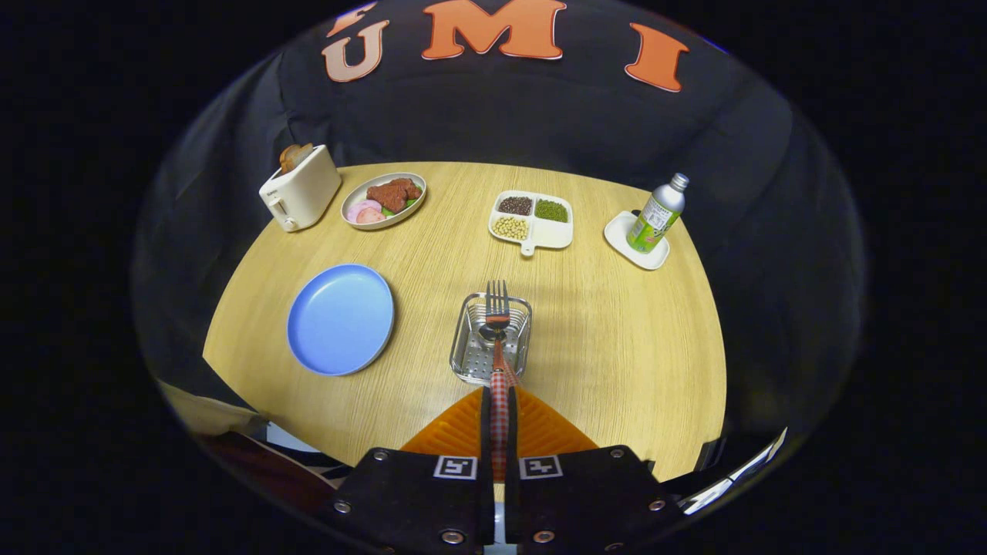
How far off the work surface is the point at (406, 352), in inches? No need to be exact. 0
